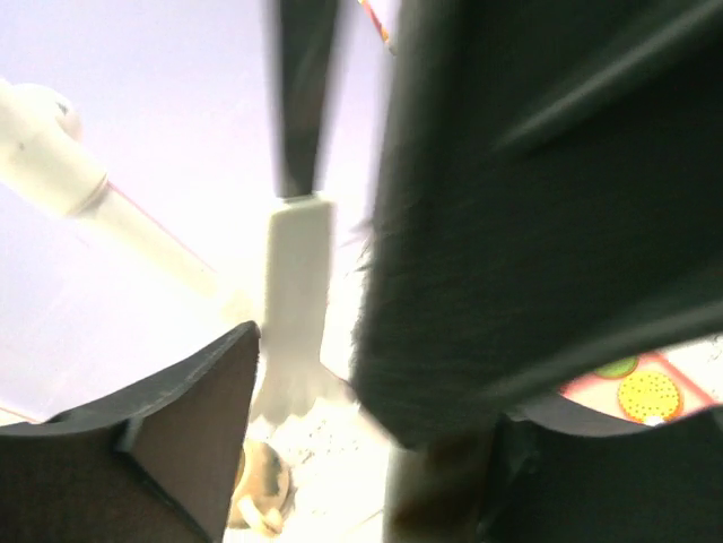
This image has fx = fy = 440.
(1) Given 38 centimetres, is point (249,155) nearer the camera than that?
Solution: No.
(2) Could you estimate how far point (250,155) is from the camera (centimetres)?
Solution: 63.5 centimetres.
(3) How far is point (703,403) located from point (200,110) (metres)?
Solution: 0.636 metres.
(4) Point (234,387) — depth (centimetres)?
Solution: 11.9 centimetres.
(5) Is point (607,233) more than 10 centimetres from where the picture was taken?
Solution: No.
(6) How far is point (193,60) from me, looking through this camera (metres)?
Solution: 0.562 metres.
